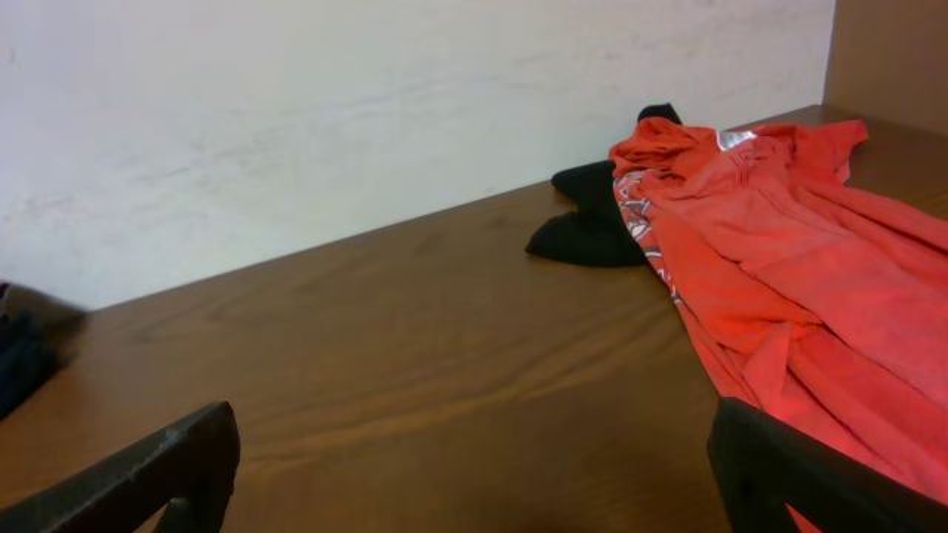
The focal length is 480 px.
(1) Which way to the red shirt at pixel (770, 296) from the tool tip, left or right?
[A] left
[B] right
Solution: B
(2) What is the projected distance from the fingertips to the red shirt along the approach direction?
[A] 0.38 m
[B] 0.21 m
Solution: B
(3) Is the black garment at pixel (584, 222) still farther away than 0.2 m along the line the tool tip is pointing?
[A] No
[B] Yes
Solution: B
